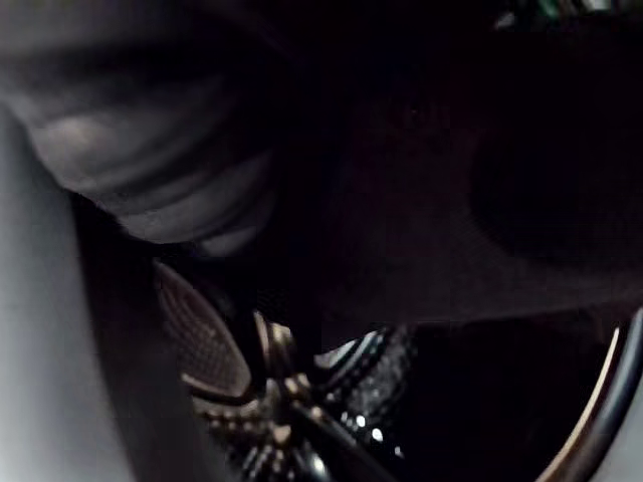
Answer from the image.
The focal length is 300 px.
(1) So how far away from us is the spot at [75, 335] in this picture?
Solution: About 8.6 cm
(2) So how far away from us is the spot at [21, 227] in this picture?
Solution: About 5.7 cm
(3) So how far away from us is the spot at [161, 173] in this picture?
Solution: About 5.5 cm
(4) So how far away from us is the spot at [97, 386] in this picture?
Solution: About 7.6 cm
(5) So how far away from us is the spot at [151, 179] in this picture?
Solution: About 5.5 cm
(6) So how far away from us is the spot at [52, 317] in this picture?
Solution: About 8.7 cm
